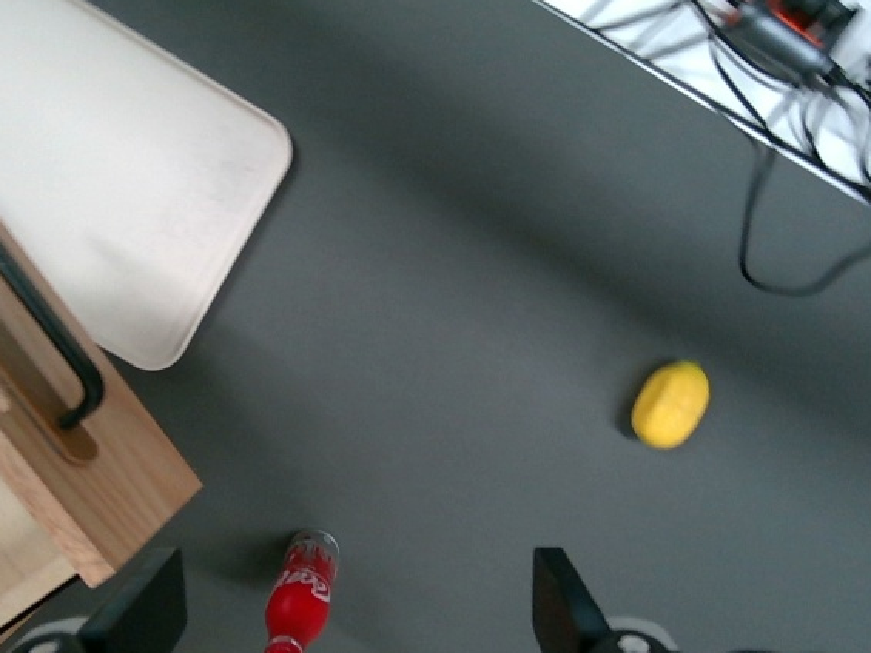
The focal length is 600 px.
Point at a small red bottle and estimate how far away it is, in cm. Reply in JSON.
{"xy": [298, 606], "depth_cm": 47.9}
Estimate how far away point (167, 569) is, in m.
0.134
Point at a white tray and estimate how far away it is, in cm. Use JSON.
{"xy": [130, 171], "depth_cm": 55.5}
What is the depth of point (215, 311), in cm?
57.4
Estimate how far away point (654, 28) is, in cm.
54.5
